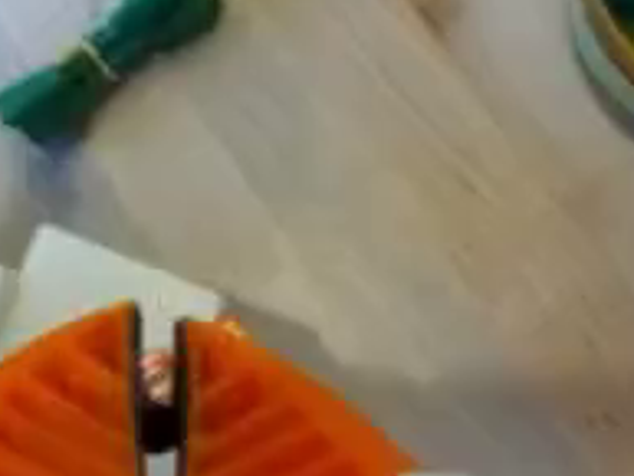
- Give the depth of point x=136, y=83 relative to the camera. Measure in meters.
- 0.492 meters.
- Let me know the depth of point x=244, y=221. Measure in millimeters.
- 482 millimeters.
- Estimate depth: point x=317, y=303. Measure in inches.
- 18.7 inches.
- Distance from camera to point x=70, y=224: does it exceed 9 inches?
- Yes.
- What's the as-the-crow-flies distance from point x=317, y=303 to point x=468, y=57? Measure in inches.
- 4.4 inches.
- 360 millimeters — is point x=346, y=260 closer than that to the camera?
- No.
